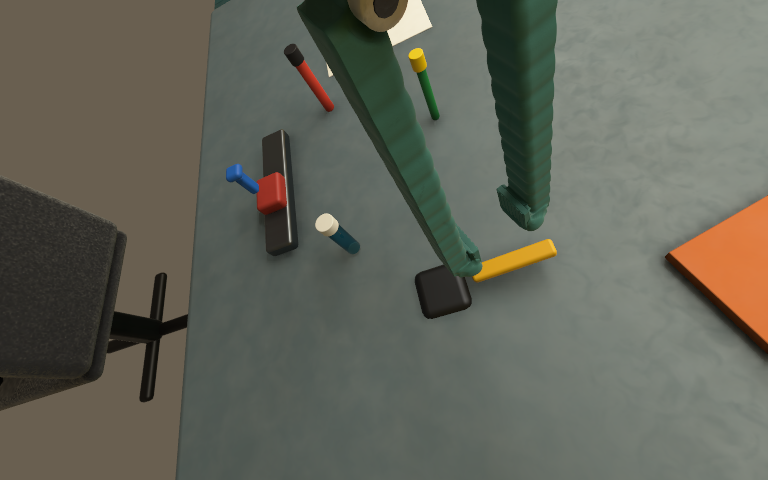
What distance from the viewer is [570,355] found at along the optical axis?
0.437 m

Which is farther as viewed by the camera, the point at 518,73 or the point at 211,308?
the point at 211,308

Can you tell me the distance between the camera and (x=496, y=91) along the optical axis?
8.32 inches

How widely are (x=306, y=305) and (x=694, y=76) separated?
0.707 meters

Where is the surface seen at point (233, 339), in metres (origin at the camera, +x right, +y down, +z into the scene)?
(-0.275, 0.182, 0.629)

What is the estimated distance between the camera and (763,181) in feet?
1.430

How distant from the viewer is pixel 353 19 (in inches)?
4.65

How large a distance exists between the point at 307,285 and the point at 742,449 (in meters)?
0.585

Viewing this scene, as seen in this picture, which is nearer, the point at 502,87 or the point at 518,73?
the point at 518,73

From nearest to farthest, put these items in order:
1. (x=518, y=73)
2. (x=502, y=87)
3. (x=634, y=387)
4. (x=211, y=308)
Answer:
(x=518, y=73) < (x=502, y=87) < (x=634, y=387) < (x=211, y=308)

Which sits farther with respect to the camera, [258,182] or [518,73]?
[258,182]

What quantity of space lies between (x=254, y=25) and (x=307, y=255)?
833 mm

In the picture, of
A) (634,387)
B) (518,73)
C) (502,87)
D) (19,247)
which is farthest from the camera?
(19,247)

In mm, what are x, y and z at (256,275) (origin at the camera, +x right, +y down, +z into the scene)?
(-247, 69, 668)

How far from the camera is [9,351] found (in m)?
0.889

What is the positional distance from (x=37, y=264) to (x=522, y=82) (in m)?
1.372

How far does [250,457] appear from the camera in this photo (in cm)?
53.2

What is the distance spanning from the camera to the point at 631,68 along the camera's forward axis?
1.833 feet

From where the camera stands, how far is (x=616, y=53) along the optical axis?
22.79 inches

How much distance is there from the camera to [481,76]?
0.662 metres

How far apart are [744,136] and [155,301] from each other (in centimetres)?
201.9

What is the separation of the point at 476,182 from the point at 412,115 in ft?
1.463

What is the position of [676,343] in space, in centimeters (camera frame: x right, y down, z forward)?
(34.3, 12.2, 40.5)
